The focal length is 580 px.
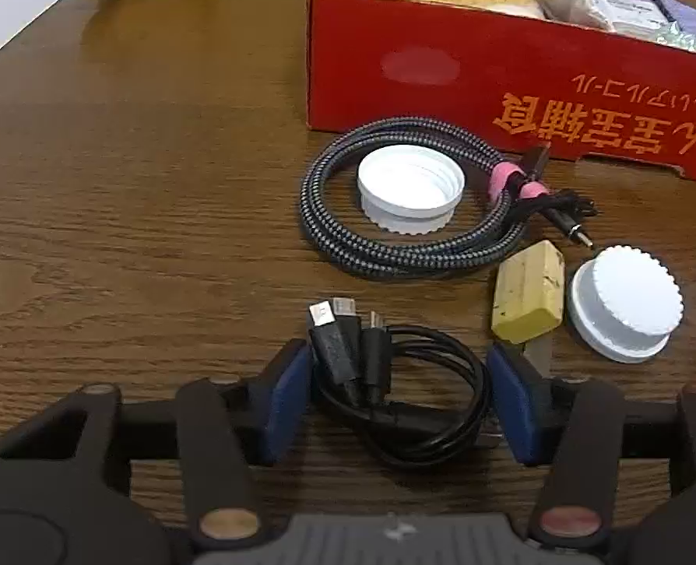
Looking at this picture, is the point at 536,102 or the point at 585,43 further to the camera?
the point at 536,102

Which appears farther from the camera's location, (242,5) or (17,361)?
(242,5)

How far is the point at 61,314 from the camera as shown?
0.185 metres

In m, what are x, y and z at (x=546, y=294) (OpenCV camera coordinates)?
(0.061, 0.005, 0.173)

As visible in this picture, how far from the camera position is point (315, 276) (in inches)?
8.09

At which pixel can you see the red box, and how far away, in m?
(562, 96), 0.235 m

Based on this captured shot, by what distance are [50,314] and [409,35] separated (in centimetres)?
17.8

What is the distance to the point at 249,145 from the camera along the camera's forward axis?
260mm

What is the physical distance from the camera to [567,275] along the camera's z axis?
0.209 meters

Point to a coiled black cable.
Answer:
[398,392]

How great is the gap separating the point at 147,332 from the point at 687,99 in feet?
0.809

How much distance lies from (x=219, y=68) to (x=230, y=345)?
7.81 inches

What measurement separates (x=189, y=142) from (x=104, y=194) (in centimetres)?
5.1

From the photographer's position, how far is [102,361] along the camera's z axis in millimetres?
175

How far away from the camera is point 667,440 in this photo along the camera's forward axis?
92 millimetres

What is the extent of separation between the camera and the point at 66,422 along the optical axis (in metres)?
0.088

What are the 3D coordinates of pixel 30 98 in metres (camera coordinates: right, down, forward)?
(-0.186, -0.099, 0.287)

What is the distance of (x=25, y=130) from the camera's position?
0.263 m

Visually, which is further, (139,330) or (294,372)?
(139,330)
